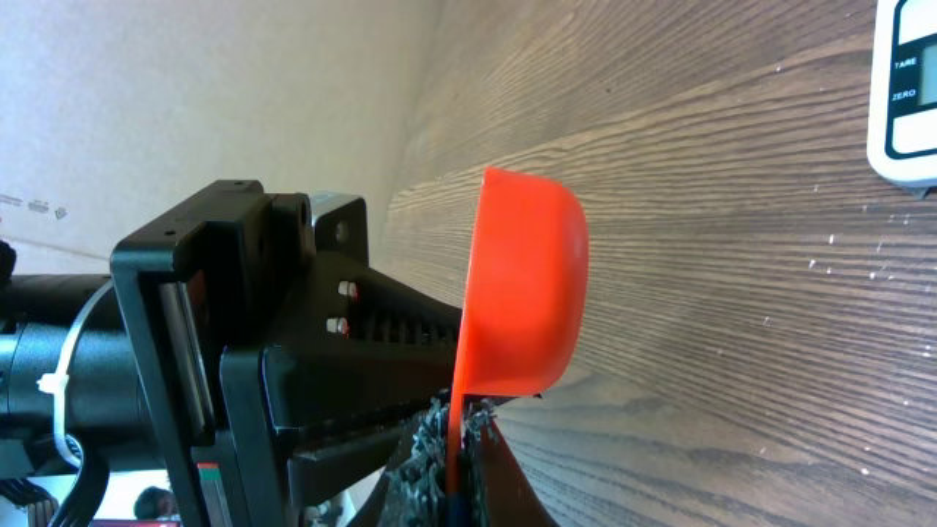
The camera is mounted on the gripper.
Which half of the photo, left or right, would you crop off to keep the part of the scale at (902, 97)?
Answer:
left
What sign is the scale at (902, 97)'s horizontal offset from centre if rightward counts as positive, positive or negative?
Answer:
positive
